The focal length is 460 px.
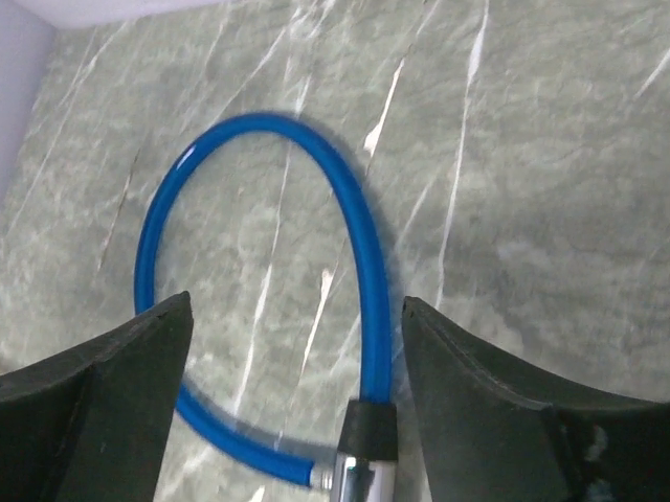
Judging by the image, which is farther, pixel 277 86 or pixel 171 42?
pixel 171 42

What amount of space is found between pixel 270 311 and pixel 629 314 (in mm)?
159

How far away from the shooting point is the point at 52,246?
0.42 meters

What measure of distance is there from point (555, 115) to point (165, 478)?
0.28m

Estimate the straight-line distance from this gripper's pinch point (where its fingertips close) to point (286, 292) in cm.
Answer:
9.1

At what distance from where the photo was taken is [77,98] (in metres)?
0.45

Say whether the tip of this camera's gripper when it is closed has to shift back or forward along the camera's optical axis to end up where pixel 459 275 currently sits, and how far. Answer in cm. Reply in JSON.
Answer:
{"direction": "forward", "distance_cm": 3.8}

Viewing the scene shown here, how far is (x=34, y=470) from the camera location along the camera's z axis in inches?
2.53

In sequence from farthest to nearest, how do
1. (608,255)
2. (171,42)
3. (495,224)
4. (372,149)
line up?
(171,42) → (372,149) → (495,224) → (608,255)

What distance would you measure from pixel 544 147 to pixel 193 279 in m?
0.21

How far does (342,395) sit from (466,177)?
0.11 metres

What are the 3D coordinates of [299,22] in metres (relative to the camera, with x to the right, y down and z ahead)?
(-0.021, -0.138, 0.272)

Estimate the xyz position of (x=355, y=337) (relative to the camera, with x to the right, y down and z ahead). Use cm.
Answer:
(0.9, 3.9, 20.9)

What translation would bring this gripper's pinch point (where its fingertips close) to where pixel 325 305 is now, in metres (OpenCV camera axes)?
(0.008, 0.009, 0.074)

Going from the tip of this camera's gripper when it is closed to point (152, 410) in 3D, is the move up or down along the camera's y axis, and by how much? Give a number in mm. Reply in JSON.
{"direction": "down", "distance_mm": 22}

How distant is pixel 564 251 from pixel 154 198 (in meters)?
0.26

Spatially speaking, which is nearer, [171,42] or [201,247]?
[201,247]

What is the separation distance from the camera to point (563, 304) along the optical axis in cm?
16.3

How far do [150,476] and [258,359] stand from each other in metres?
0.13

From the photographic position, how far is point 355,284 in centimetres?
21.4

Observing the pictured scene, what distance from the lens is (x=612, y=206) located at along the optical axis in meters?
0.16

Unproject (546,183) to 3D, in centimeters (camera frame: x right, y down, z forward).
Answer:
(7.9, -2.5, 17.4)

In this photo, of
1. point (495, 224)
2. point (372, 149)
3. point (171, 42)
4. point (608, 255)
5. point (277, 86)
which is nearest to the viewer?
point (608, 255)

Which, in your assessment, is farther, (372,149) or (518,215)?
(372,149)

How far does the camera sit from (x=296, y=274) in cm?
23.6

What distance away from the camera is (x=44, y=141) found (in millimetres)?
480

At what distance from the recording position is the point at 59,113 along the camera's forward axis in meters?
0.47
